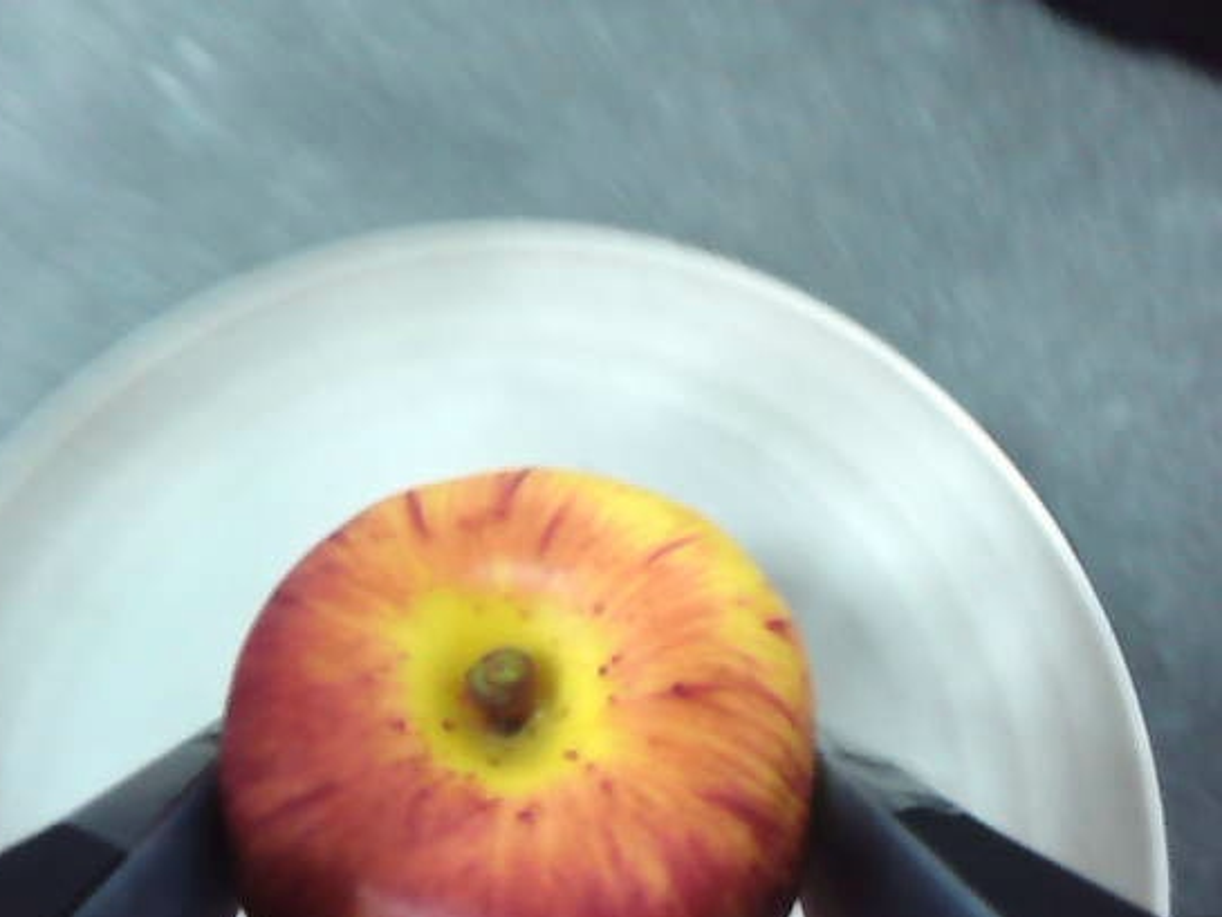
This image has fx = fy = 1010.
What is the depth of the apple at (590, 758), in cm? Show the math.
Real span ~ 6.1 cm
Endpoints: (223, 784), (811, 744)
Span in the image = sqrt((811 - 223)**2 + (784 - 744)**2) = 589 px
Depth = focal length * real span / span in the image = 1010 * 6.1 / 589 = 10.5 cm
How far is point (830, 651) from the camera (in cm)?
17.6
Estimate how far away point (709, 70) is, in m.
0.227
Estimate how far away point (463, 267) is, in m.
0.197
